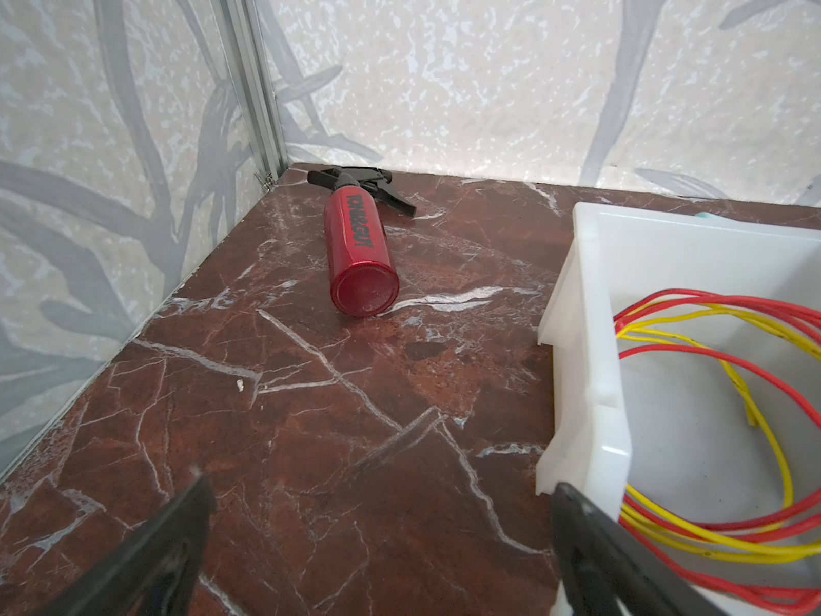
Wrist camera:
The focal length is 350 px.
Query: What about the white bin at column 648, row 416, within 40 centimetres of the jaw tips?
Result: yep
